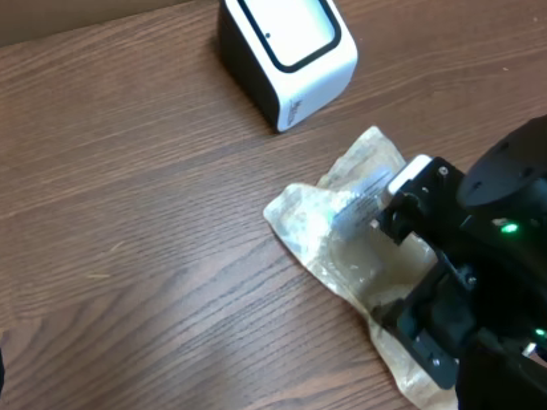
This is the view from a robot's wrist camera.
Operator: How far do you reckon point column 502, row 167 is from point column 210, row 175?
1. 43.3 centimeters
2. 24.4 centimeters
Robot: 2
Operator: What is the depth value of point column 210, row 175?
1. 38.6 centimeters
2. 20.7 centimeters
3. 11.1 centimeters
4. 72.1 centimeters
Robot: 1
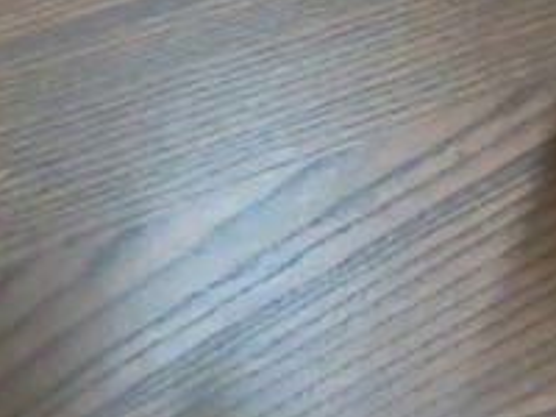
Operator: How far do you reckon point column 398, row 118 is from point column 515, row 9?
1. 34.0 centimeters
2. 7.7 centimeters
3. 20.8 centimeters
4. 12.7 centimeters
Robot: 2
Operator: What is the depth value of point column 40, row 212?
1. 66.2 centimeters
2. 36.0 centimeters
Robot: 2
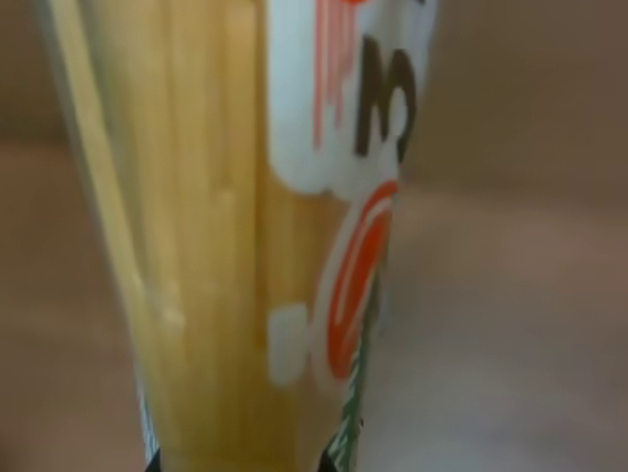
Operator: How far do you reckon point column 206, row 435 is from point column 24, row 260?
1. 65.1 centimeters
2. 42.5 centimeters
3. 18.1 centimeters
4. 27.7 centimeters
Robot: 2
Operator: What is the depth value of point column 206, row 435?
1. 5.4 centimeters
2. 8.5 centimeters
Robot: 1
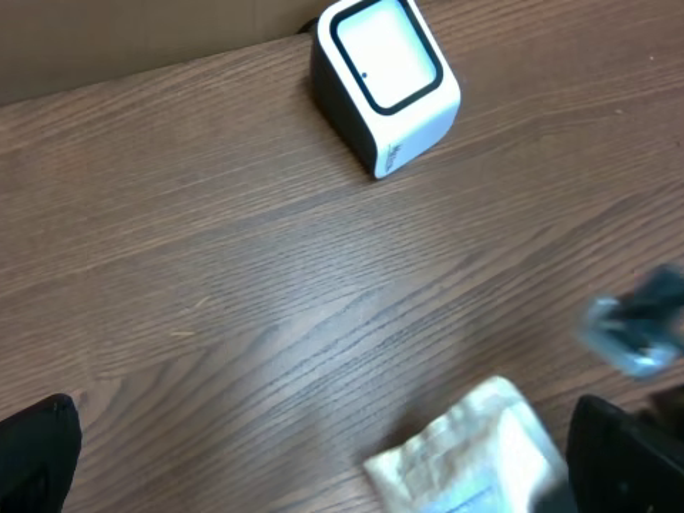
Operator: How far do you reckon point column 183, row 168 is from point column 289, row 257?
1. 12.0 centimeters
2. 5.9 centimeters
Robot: 1
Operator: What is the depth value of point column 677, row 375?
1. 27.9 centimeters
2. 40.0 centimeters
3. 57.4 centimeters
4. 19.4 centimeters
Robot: 2
